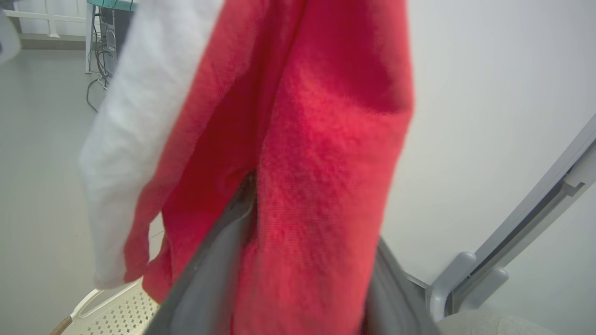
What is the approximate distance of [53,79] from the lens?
4.456 feet

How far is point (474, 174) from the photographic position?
1.650 ft

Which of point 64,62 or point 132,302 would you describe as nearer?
point 132,302

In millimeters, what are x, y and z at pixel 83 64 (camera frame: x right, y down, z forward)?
(-1689, -803, 1716)

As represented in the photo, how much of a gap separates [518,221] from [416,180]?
0.761ft

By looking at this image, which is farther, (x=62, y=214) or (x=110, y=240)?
(x=62, y=214)

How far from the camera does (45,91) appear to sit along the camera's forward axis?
47.40 inches

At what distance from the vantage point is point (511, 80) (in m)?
0.421

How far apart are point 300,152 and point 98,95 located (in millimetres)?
1754

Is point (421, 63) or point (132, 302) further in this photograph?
point (421, 63)

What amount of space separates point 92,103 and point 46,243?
101.6 cm

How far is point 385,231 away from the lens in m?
0.656

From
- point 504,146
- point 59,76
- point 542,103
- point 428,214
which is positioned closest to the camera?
point 542,103

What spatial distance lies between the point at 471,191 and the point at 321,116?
0.613 meters

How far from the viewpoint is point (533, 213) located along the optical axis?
47.1 cm

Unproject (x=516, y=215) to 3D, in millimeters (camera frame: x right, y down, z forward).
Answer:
(492, 111, 488)

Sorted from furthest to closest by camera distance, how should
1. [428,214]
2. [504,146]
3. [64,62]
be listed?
[64,62], [428,214], [504,146]

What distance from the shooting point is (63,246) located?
552 mm

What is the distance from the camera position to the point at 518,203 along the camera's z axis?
1.570 feet

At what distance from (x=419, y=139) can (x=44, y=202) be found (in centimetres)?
106.5

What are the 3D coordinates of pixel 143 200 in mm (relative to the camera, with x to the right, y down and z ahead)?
(-47, 11, 69)

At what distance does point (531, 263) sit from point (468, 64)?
0.483 metres

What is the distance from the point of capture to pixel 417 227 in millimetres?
607
